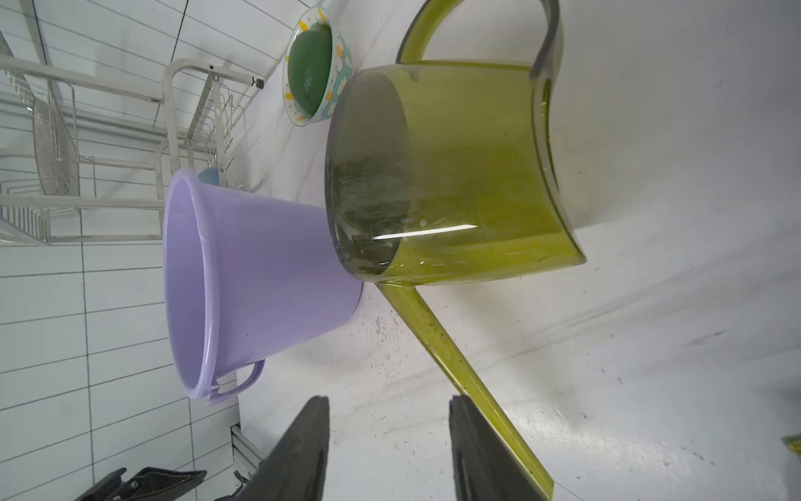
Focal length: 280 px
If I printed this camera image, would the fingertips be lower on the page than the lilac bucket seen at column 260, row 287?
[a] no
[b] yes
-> [b]
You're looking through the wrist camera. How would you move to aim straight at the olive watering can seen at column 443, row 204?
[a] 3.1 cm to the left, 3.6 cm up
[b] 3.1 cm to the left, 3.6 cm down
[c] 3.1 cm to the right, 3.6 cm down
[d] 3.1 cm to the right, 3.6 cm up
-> [d]
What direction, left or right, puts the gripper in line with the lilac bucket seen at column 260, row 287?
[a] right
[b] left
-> [b]
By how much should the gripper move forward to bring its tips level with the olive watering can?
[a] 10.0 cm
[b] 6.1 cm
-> [a]
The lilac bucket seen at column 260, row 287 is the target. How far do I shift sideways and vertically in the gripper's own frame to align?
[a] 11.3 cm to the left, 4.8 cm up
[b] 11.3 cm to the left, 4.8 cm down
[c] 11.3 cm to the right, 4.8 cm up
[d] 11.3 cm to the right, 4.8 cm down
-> [b]
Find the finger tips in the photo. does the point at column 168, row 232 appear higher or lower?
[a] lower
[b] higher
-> [b]
